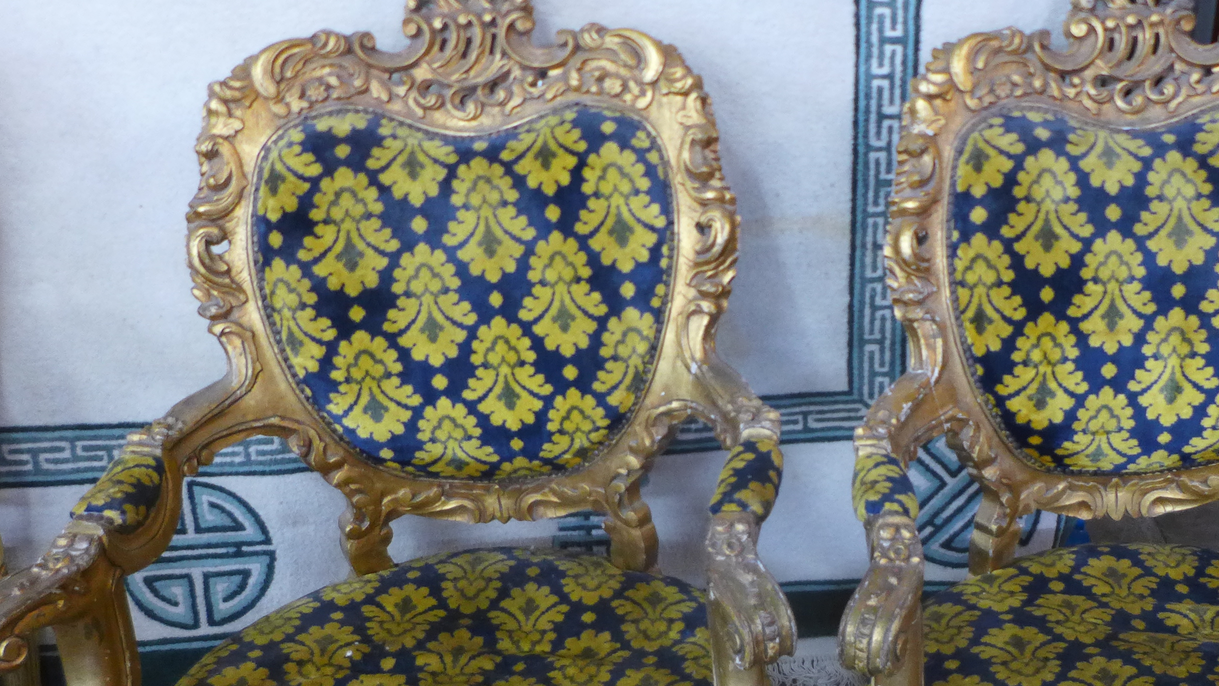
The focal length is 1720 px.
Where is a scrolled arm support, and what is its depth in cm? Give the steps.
Location: (742, 520)
Edge pixels: (731, 368), (757, 663)
Span in pixels = sqrt((757 - 731)^2 + (663 - 368)^2) = 296 px
Physical span ≈ 24.4 cm
Distance = focal length * physical span / span in pixels = 1720 * 24.4 / 296 = 141.8 cm
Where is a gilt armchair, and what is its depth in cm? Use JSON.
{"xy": [1190, 675], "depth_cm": 149.8}
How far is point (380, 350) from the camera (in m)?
1.650
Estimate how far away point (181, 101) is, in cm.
174.8
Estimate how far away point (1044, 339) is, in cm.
164.8
